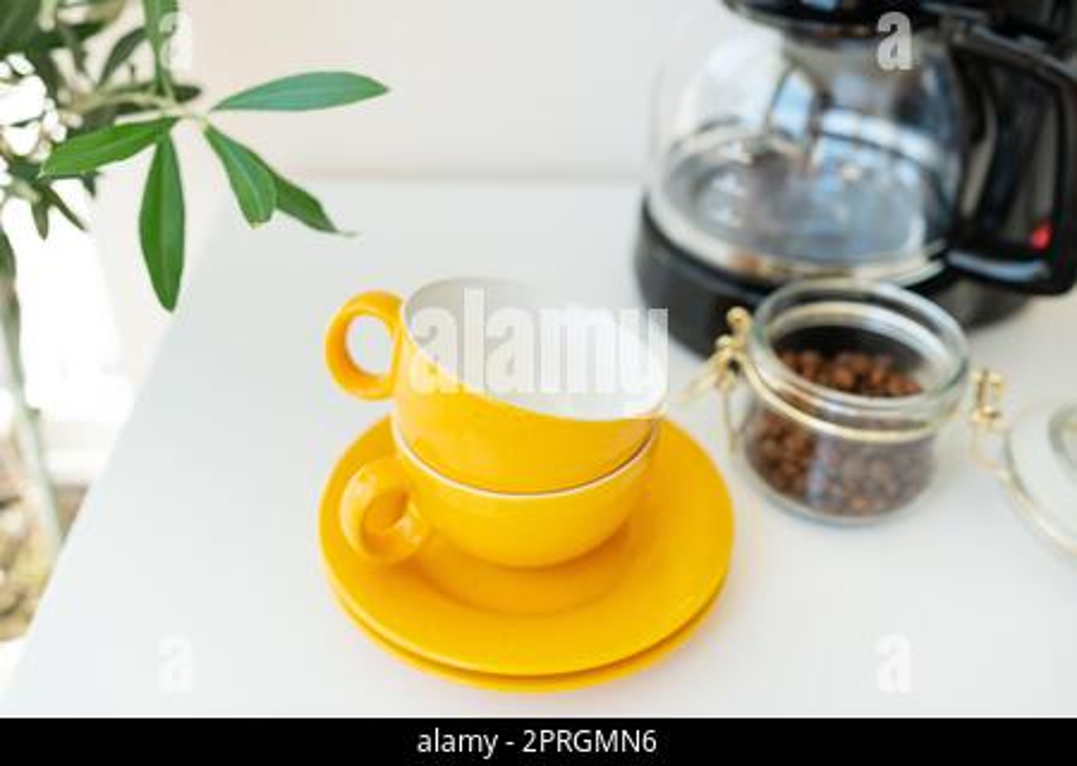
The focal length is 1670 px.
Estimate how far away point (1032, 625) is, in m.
0.611
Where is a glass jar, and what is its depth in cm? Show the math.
Position in the image: (843, 396)
Endpoints: (819, 518), (867, 283)
Apparent size = √((867 - 819)² + (518 - 283)²) = 240 px
True size ≈ 9.3 cm
Depth = focal length · true size / apparent size = 1670 · 9.3 / 240 = 64.7 cm
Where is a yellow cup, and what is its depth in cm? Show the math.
Position in the image: (506, 384)
Endpoints: (326, 338), (656, 420)
Apparent size = √((656 - 326)² + (420 - 338)²) = 340 px
True size ≈ 11.9 cm
Depth = focal length · true size / apparent size = 1670 · 11.9 / 340 = 58.5 cm
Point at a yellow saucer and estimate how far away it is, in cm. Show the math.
Position in the image: (551, 597)
Endpoints: (345, 602), (728, 558)
Apparent size = √((728 - 345)² + (602 - 558)²) = 386 px
True size ≈ 13.6 cm
Depth = focal length · true size / apparent size = 1670 · 13.6 / 386 = 58.8 cm
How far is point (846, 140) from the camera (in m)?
0.775
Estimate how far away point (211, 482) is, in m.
0.655
